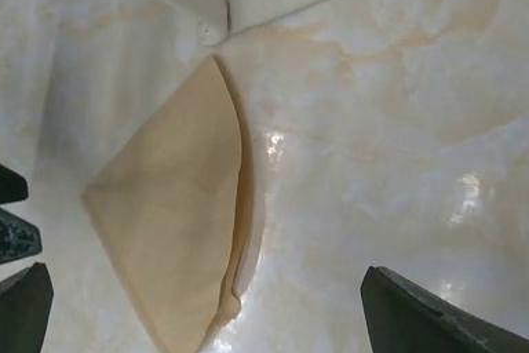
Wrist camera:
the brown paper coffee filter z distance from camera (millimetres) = 274
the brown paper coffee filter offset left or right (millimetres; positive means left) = 21
